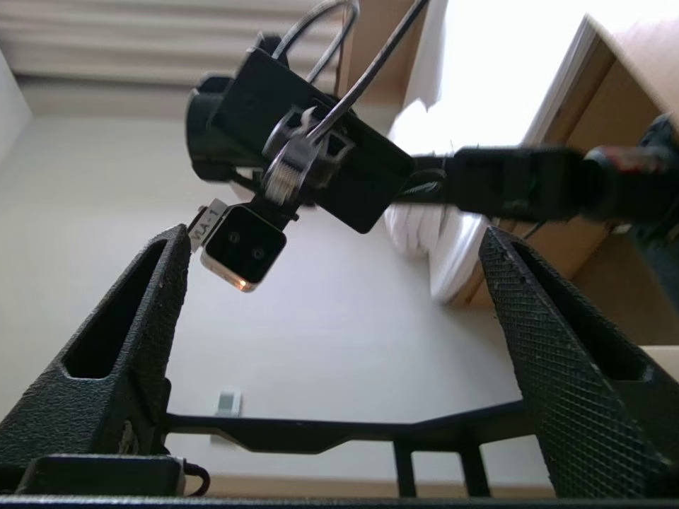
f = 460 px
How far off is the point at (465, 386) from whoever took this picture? 1.694m.
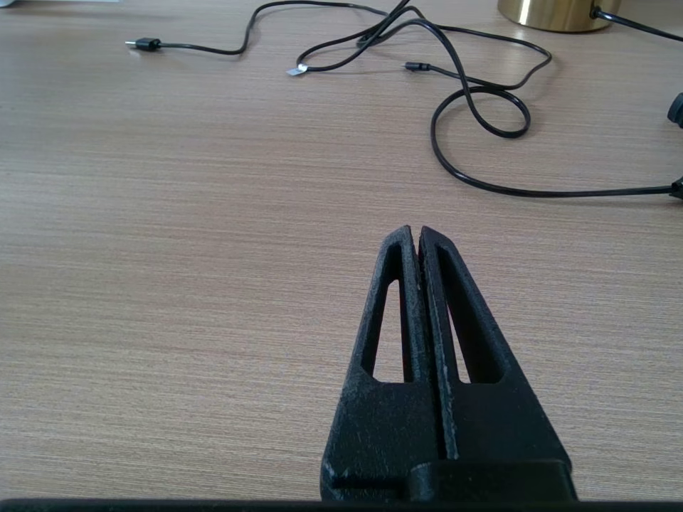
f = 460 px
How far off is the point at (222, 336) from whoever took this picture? 0.221m.
